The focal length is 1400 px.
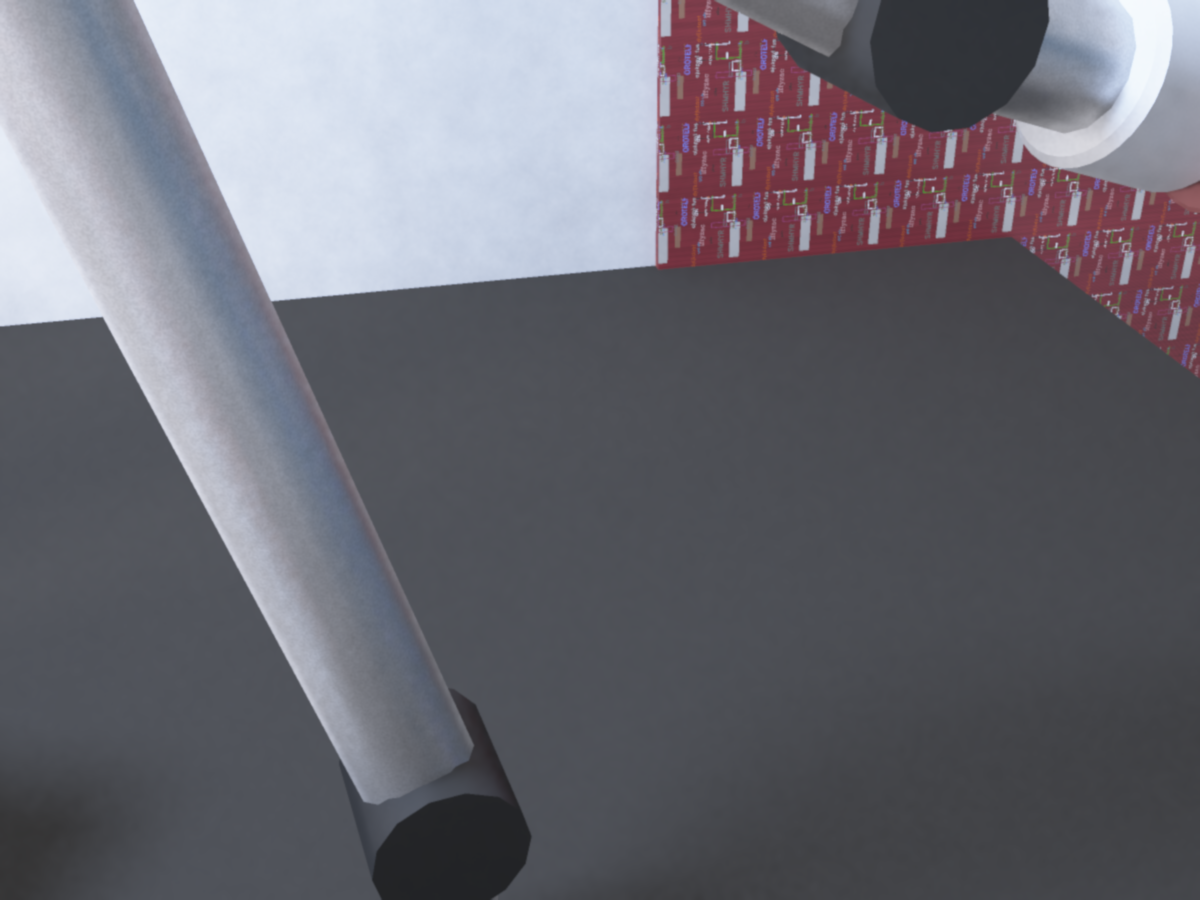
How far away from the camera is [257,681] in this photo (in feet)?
2.387

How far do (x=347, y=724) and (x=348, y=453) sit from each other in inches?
20.11

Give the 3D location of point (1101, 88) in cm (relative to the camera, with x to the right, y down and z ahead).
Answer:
(14.7, -10.6, 40.9)

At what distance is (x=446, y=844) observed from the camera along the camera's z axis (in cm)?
46.1

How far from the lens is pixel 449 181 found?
3.756ft

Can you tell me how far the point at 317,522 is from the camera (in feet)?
1.312

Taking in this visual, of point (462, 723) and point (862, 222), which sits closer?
point (462, 723)

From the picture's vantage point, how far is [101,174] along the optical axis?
0.334m

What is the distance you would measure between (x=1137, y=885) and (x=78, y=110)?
52.1 cm

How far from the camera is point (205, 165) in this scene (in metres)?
0.356

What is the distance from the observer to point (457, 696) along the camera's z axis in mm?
504

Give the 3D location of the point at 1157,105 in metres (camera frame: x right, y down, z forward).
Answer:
(0.162, -0.100, 0.406)

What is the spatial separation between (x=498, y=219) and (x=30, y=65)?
85.9cm

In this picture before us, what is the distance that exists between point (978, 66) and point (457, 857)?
0.296 meters

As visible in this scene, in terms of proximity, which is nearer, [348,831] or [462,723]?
[462,723]

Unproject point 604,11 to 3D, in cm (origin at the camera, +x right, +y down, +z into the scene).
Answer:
(0.4, -34.7, 110.5)

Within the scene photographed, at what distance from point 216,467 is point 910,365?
74.4 centimetres

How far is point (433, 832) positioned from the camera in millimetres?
457

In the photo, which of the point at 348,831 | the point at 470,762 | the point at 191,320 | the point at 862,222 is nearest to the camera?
the point at 191,320

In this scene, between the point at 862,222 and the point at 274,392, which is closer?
the point at 274,392

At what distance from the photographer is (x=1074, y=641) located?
750mm

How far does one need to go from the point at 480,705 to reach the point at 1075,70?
0.436 m

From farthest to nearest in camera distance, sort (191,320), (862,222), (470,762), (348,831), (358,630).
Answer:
(862,222) → (348,831) → (470,762) → (358,630) → (191,320)
